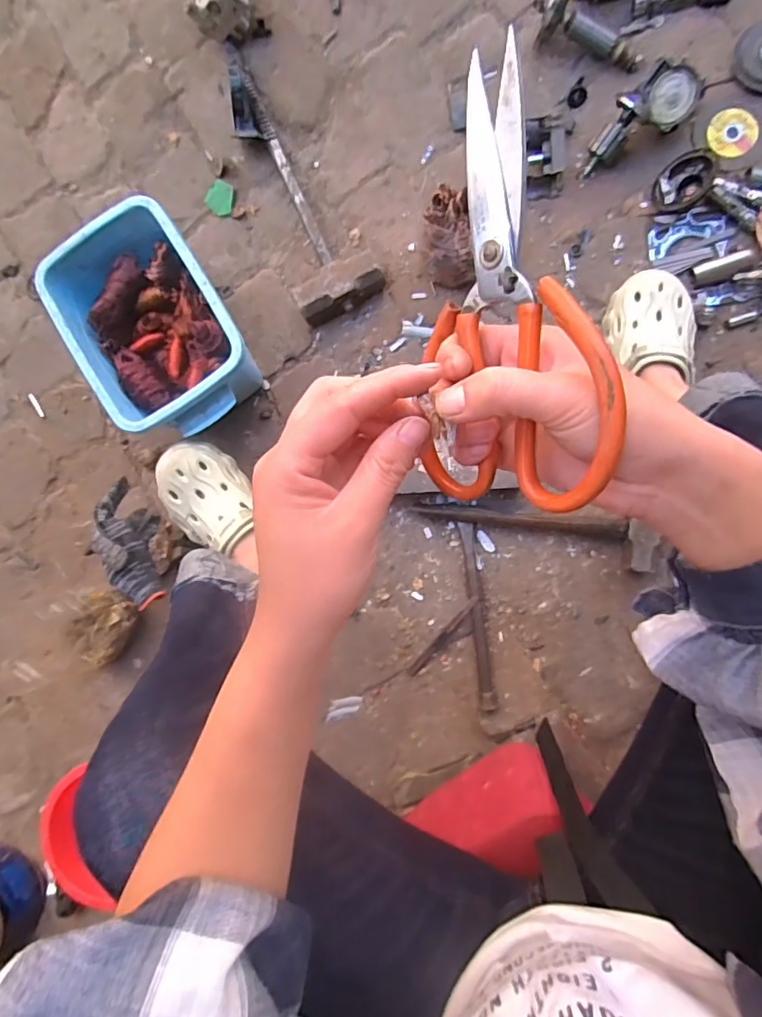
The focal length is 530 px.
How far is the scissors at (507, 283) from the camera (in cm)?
23.7
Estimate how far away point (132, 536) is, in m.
0.663
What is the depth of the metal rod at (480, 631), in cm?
78.6
